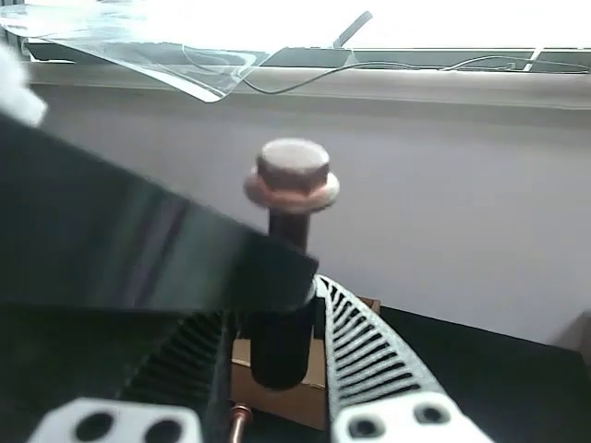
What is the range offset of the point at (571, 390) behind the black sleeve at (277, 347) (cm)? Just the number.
26.3
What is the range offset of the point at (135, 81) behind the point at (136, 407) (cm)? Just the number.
50.2
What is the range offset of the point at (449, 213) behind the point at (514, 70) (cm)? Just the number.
8.0
